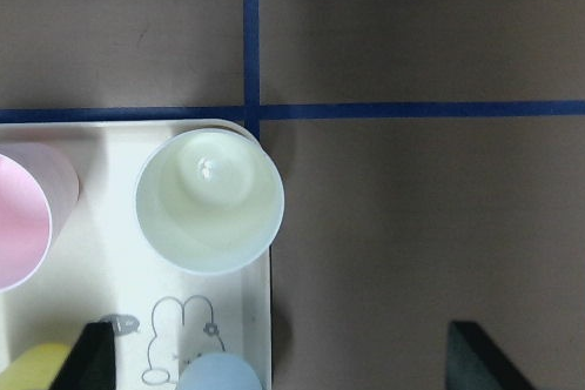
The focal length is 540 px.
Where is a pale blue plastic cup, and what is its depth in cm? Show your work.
Position in the image: (219, 387)
Opposite edges: (177, 384), (260, 384)
Apparent size = 260 − 177 = 83 px
Real size ≈ 5.4 cm
Distance from the camera = focal length × real size ÷ apparent size = 540 × 5.4 ÷ 83 = 35.1 cm
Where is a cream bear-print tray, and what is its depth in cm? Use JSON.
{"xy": [172, 316], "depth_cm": 36.6}
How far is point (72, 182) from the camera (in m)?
0.334
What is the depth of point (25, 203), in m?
0.338
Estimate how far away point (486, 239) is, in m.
0.361
